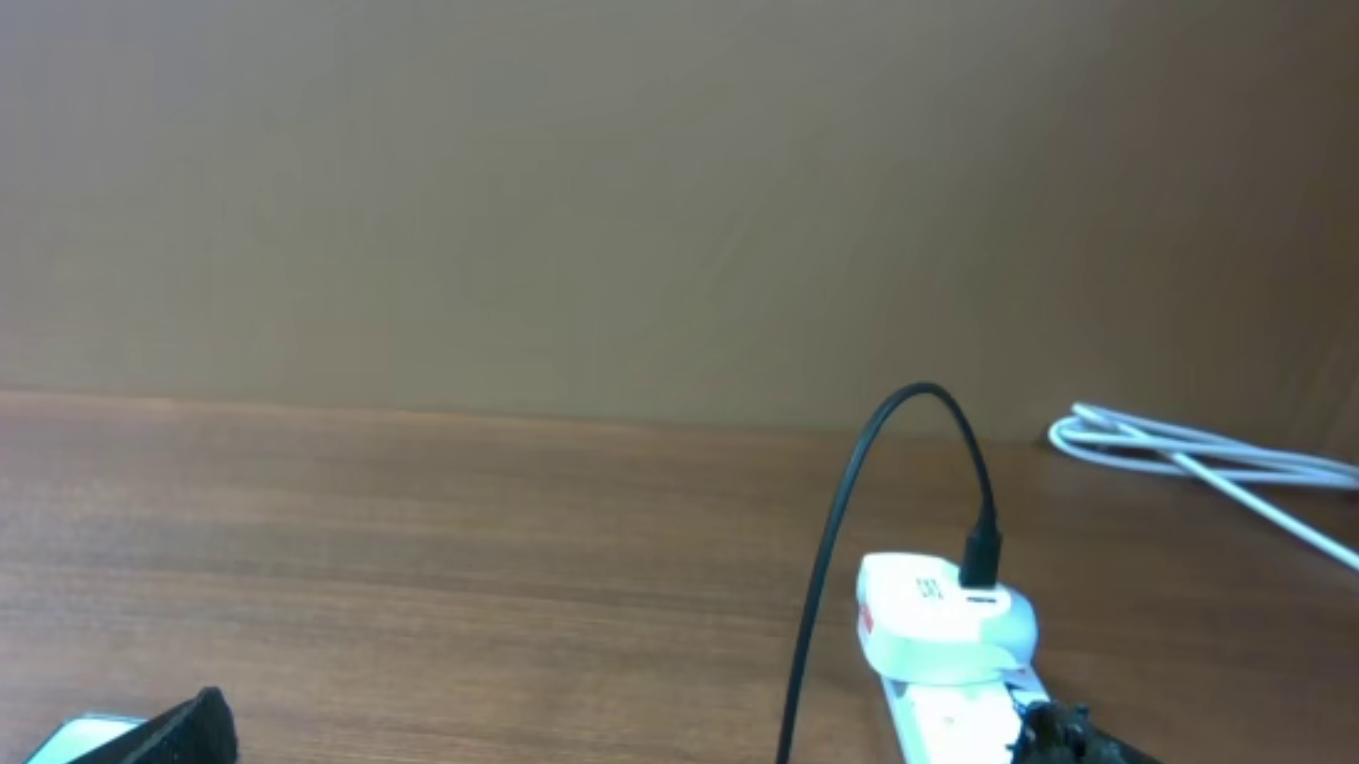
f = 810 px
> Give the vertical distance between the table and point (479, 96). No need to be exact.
9 inches.
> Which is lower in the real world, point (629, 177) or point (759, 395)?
Point (759, 395).
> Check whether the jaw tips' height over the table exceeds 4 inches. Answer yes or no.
Yes.
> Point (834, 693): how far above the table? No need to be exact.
0 inches.
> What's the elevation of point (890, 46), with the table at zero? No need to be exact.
11 inches.
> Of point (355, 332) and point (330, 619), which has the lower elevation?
Point (330, 619).
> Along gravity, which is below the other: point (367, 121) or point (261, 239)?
Point (261, 239).
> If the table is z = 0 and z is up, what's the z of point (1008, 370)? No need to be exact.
2 inches.
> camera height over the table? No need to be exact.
10 inches.
